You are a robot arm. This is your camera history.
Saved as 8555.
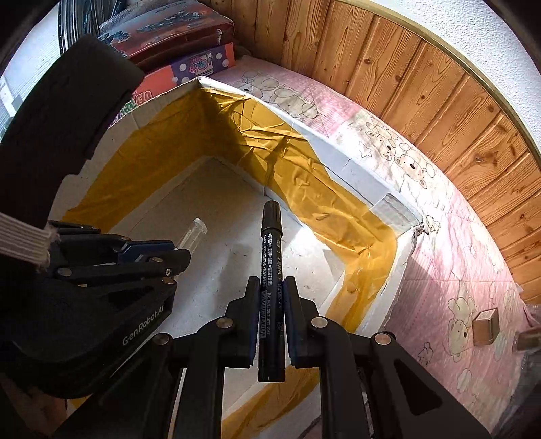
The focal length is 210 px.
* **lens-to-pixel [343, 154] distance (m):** 0.124
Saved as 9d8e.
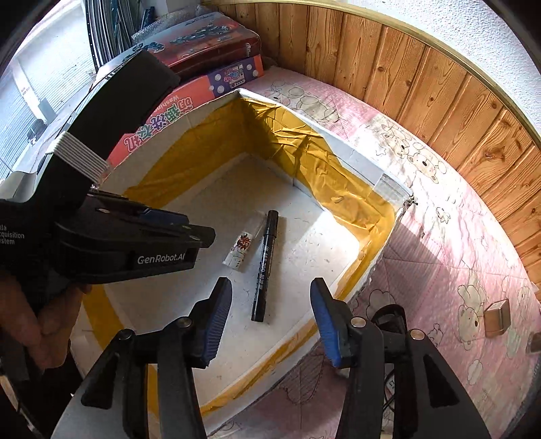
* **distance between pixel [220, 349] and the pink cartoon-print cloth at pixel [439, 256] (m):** 0.331
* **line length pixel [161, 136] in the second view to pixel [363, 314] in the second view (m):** 0.303
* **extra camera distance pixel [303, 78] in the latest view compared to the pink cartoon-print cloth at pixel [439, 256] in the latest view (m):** 0.182
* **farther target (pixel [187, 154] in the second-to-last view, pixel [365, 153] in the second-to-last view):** pixel [365, 153] in the second-to-last view
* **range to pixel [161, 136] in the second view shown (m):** 0.181
